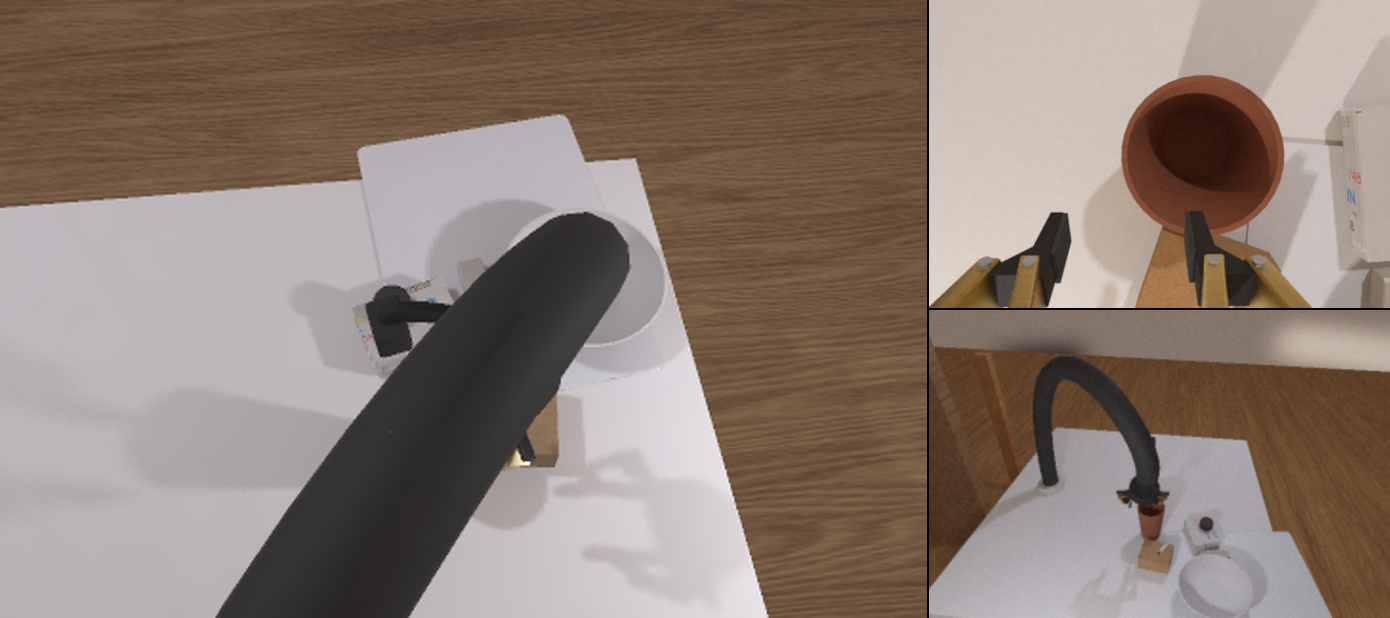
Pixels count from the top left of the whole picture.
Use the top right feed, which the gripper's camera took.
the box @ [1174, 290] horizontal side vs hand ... Right
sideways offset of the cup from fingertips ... 5 cm to the right
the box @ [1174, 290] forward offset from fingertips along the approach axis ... 6 cm
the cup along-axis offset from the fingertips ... 13 cm
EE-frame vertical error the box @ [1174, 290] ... 11 cm down
